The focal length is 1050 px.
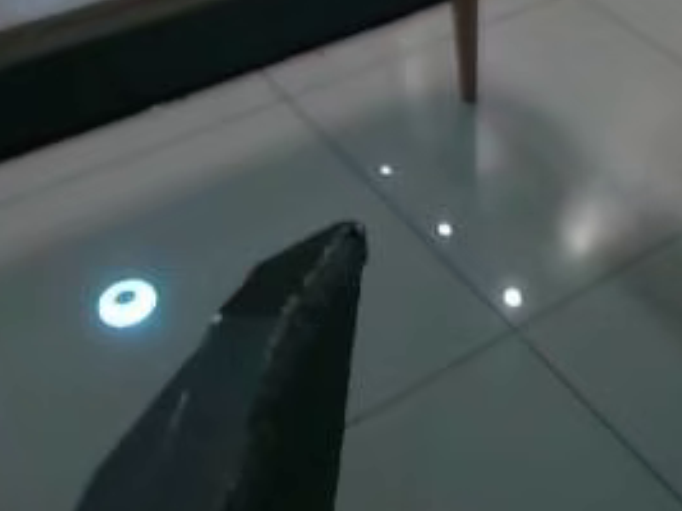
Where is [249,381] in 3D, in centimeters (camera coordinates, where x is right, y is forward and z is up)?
(-0.7, 8.7, -1.0)

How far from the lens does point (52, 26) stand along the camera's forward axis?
424 millimetres

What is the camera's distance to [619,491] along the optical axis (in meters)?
0.977

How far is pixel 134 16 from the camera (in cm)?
43.6

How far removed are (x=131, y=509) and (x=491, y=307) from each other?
109.2 cm

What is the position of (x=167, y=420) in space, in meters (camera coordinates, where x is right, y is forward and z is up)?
(-0.013, 0.085, -0.012)

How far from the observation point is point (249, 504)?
78 mm

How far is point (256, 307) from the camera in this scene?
97mm

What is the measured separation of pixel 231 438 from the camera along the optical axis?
8.1cm

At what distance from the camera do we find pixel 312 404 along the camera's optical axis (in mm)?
96

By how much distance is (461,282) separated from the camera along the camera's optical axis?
1.185 m

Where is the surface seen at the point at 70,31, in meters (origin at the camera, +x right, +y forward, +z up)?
(-0.104, 0.428, 0.089)

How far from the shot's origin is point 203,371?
0.090m
